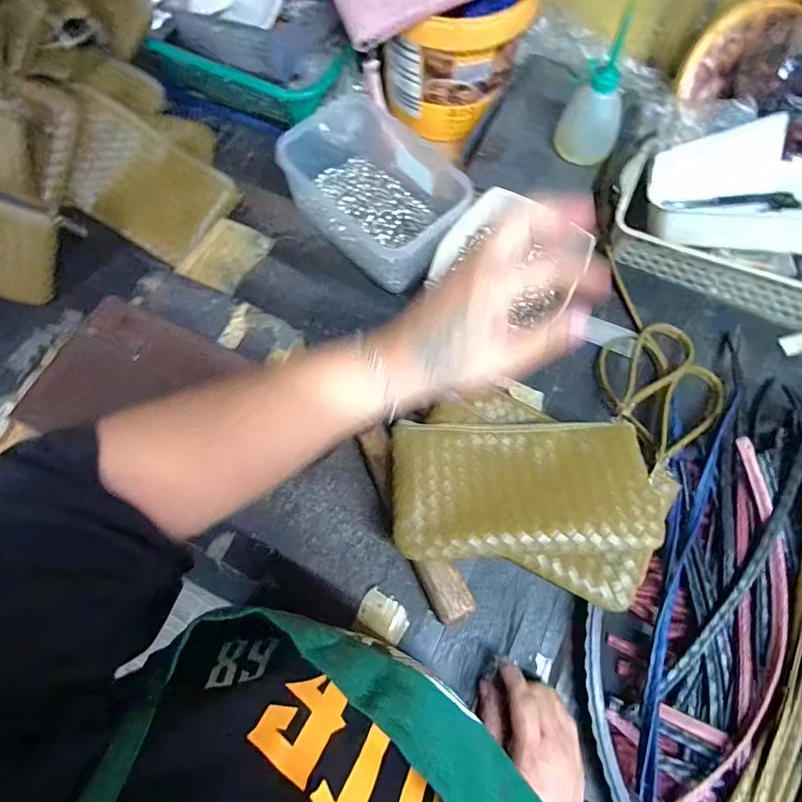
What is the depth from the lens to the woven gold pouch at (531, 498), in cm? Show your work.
Edges: (394, 491), (663, 488)
Actual span parallel to the image plane ~ 21.6 cm
Span in the image = sqrt((663 - 394)**2 + (491 - 488)**2) = 269 px
Focal length ~ 490 px
Depth = focal length * actual span / span in the image = 490 * 21.6 / 269 = 39.3 cm
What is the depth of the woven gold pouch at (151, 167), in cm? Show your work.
Edges: (76, 93), (238, 197)
Actual span parallel to the image plane ~ 21.1 cm
Span in the image = sqrt((238 - 76)**2 + (197 - 93)**2) = 193 px
Depth = focal length * actual span / span in the image = 490 * 21.1 / 193 = 53.6 cm
